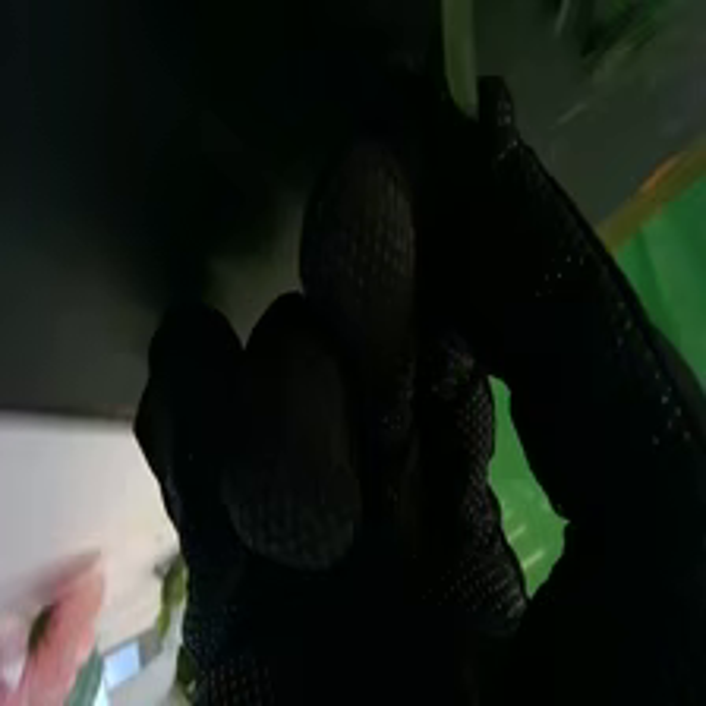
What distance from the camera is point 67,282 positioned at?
9.6cm

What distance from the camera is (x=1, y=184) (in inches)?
2.95

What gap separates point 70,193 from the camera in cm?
8.3

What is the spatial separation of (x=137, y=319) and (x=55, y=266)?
26 mm

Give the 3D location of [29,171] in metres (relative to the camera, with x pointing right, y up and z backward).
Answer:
(-0.070, 0.022, -0.076)

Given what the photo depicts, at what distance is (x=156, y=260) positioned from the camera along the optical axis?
10.5cm

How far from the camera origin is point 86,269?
0.315ft

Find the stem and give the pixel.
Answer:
(458, 55)

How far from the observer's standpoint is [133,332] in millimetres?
118

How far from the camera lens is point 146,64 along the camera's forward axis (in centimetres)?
7.4

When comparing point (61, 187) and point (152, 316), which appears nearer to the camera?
point (61, 187)

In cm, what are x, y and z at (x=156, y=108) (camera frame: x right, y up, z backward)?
(-4.6, 3.1, -8.0)

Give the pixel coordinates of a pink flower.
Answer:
(61,635)

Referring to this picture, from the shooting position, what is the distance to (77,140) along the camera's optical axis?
0.077m

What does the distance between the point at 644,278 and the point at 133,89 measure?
57.60 inches

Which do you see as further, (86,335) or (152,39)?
(86,335)
